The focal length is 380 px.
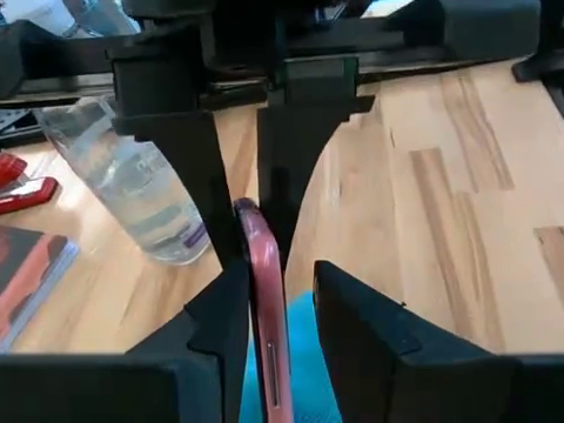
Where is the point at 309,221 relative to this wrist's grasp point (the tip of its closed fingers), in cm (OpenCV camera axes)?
(2.2, -1.2, 21.4)

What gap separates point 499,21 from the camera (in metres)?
0.13

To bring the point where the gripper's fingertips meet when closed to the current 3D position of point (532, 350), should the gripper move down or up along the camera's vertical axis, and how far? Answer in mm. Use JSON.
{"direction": "down", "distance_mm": 59}

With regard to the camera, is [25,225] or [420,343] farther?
[25,225]

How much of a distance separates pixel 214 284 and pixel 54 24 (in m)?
0.20

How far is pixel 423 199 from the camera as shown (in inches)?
12.22

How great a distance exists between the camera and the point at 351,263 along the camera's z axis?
0.29 meters

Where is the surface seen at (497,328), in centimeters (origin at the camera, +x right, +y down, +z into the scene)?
(12.9, 7.0, 23.8)

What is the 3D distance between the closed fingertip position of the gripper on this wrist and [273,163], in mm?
46

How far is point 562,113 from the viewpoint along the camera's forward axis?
0.33m

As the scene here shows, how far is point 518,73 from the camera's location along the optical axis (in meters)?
0.37

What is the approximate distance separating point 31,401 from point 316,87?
0.12 metres

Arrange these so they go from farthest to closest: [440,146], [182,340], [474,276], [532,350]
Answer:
[440,146]
[474,276]
[532,350]
[182,340]

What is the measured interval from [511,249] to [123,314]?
29.5 centimetres

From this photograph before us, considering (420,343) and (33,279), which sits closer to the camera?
(420,343)

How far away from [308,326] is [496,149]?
0.21 metres

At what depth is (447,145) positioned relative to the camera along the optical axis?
0.34 metres

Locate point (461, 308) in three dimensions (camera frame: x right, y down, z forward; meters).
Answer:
(0.113, 0.062, 0.251)

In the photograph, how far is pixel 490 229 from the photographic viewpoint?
11.02 inches

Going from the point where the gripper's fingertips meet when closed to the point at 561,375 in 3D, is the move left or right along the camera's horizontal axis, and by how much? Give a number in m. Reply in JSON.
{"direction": "right", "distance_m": 0.025}

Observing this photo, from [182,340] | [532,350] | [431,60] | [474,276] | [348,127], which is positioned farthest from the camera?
[348,127]

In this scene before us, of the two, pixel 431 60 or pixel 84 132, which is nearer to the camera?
pixel 431 60

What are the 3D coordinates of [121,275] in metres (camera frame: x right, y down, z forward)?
(-0.147, 0.059, 0.335)

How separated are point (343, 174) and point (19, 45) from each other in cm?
27.8

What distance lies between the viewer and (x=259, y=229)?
121 mm

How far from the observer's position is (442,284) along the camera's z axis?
0.864 ft

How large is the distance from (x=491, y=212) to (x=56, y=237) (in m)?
0.39
